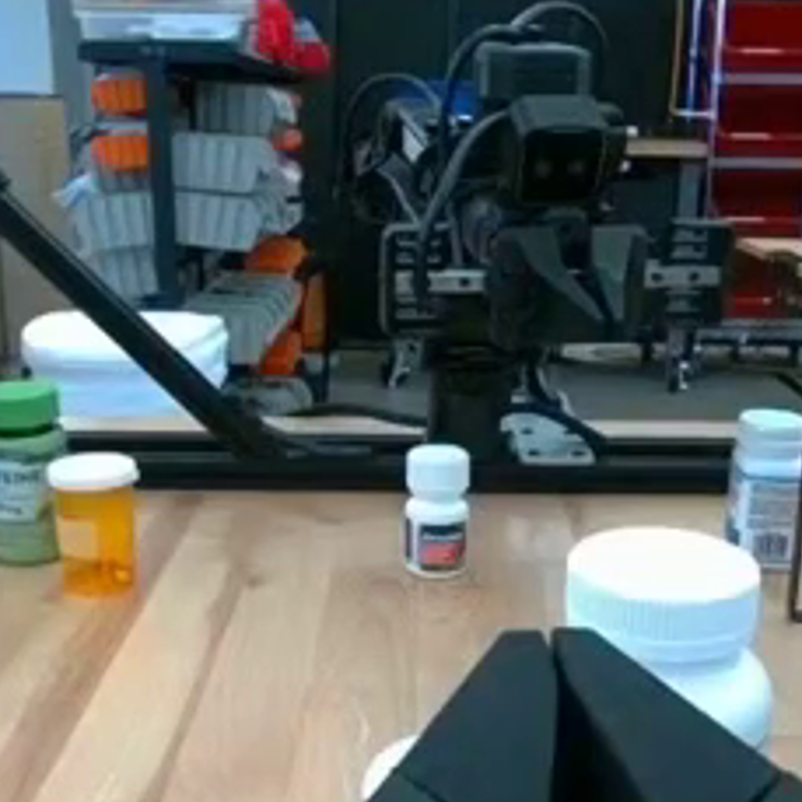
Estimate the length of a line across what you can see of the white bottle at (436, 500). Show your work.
True span ≈ 7.1 cm
Edge pixels: (436, 446), (436, 576)
Span in pixels = 576 - 446 = 130 px
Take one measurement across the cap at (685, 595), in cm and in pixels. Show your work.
True span ≈ 4.8 cm
Edge pixels: (565, 595), (758, 595)
Span in pixels = 758 - 565 = 193 px
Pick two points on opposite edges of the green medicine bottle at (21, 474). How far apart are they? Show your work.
True span ≈ 9.9 cm
Edge pixels: (21, 383), (21, 562)
Span in pixels = 562 - 383 = 179 px
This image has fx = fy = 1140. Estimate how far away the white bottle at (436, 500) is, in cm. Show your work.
Depth = focal length * true span / span in pixels = 1140 * 7.1 / 130 = 62.3 cm
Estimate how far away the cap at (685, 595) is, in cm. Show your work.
Depth = focal length * true span / span in pixels = 1140 * 4.8 / 193 = 28.4 cm
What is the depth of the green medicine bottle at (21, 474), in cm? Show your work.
Depth = focal length * true span / span in pixels = 1140 * 9.9 / 179 = 63.1 cm
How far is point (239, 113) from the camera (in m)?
2.905
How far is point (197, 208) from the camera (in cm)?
280.9
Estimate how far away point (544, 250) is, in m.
0.561
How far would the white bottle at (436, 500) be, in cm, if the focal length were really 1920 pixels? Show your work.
Depth = focal length * true span / span in pixels = 1920 * 7.1 / 130 = 104.9 cm
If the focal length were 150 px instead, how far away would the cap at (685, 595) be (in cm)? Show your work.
Depth = focal length * true span / span in pixels = 150 * 4.8 / 193 = 3.7 cm
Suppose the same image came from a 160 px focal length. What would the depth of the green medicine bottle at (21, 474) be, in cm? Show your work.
Depth = focal length * true span / span in pixels = 160 * 9.9 / 179 = 8.8 cm
